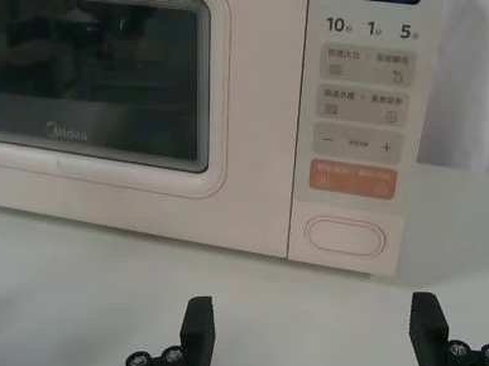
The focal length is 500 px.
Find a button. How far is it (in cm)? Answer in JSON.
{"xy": [343, 236], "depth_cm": 35.6}
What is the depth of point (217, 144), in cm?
35.1
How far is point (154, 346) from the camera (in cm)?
30.5
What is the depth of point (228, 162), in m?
0.354
